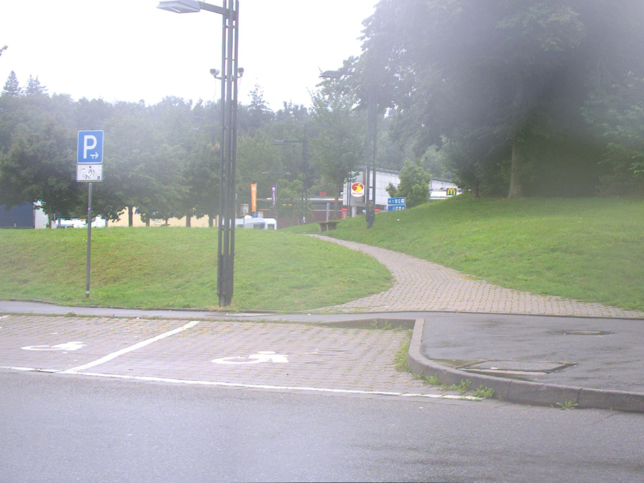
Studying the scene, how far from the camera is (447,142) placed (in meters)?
49.2

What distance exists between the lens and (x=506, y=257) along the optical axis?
29.8 meters

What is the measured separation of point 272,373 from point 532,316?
6407mm

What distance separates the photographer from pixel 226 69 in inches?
914

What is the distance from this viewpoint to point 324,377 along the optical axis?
1414cm

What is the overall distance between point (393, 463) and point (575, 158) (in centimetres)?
4223

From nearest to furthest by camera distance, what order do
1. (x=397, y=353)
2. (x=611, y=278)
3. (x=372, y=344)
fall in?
(x=397, y=353), (x=372, y=344), (x=611, y=278)

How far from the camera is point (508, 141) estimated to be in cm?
4917

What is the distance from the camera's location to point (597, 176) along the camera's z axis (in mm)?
49018

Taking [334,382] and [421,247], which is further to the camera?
[421,247]

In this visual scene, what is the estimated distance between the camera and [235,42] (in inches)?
911

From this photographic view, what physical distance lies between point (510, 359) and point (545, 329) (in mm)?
3470

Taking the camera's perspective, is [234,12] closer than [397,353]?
No

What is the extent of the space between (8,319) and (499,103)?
106 ft

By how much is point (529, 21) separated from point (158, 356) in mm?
27154

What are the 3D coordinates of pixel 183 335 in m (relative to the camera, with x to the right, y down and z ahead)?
(-1.90, 1.28, 19.02)

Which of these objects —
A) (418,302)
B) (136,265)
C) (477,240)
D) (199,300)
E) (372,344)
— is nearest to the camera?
(372,344)

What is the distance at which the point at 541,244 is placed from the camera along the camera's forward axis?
3031 centimetres

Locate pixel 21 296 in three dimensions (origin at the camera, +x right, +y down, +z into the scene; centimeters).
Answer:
(-565, 103, 2606)

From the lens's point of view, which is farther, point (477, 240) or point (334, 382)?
point (477, 240)

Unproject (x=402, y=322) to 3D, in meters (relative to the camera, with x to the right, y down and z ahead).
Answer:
(1.11, 1.11, 18.97)

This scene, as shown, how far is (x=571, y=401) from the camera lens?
11.3m

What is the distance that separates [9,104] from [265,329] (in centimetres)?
3923
